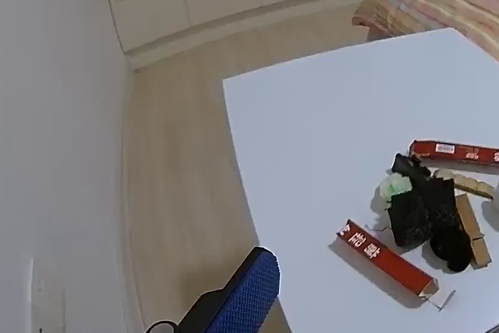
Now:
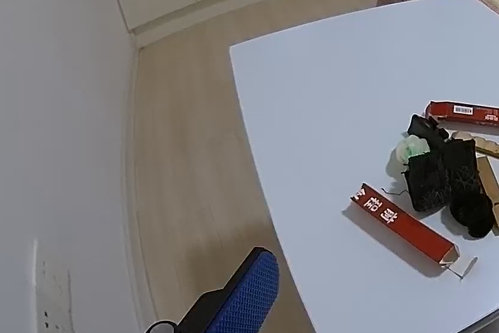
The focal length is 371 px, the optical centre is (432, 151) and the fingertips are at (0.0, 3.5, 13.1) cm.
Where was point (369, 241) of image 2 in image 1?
[353, 274]
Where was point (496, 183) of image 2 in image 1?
[474, 220]
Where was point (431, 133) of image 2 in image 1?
[414, 171]
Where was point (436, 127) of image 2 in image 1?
[419, 165]
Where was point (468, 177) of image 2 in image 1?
[447, 215]
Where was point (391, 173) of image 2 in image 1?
[375, 209]
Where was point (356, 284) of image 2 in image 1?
[340, 314]
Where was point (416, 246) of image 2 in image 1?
[398, 279]
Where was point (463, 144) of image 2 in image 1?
[443, 183]
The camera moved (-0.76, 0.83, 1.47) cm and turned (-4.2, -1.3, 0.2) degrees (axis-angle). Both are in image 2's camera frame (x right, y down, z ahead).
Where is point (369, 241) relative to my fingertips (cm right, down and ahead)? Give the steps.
Match in image 1: (353, 274)
Lens distortion: small
With the camera's turn undone = (353, 274) rotated by (4.2, 1.3, -0.2) degrees = (364, 244)
Parallax in x = 364 - 369 = -5 px, too small to triangulate
Estimated depth ≈ 24.3 cm
Right of the camera ≈ -4.3 cm
Down from the camera ≈ 6.1 cm
From the fingertips = (right, down, depth) - fingertips = (-4.3, 6.1, 24.3) - (0.0, 3.5, 13.1) = (-4.3, 2.6, 11.2) cm
Is that point where the fingertips would close? no
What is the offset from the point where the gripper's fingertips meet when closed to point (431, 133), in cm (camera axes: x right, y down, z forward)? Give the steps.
Match in image 1: (414, 171)
Lens distortion: small
With the camera's turn undone = (414, 171) rotated by (4.2, 1.3, -0.2) degrees = (422, 144)
Parallax in y = 144 - 133 = 11 px
Pixels from centre = 144 - 151 = -7 px
Depth = (focal length × move down - pixels from centre × move ahead) / parallax = (371 × 0.83 - (-7) × 1.47) / 11 = (307.93 - (-10.29)) / 11 = 318.22 / 11 = 28.9 cm
Right of the camera = (x - centre x) × depth / focal length = (431 - 432) × 28.9 / 371 = -0.1 cm
Down from the camera = (y - centre y) × depth / focal length = (133 - 151) × 28.9 / 371 = -1.4 cm
From the fingertips = (right, down, depth) - fingertips = (-0.1, -1.4, 28.9) - (0.0, 3.5, 13.1) = (-0.1, -4.9, 15.8) cm
Is that point where the fingertips would close? no
